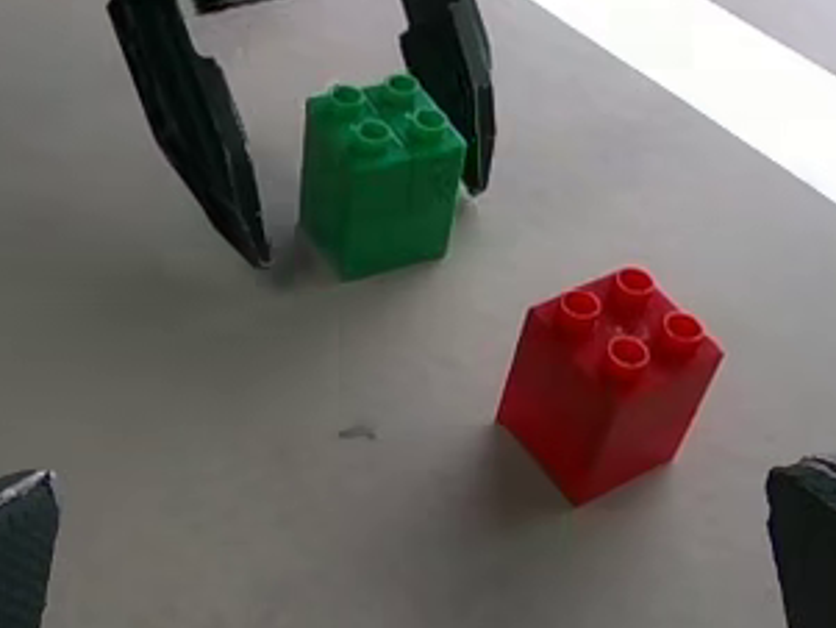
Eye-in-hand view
<question>Please work out how wide the red cube is. (in millimetres) No need to be exact. Leave out the unit.</question>
<answer>45</answer>
<question>The red cube — depth (millimetres)? No need to be exact. Leave out the unit.</question>
<answer>219</answer>
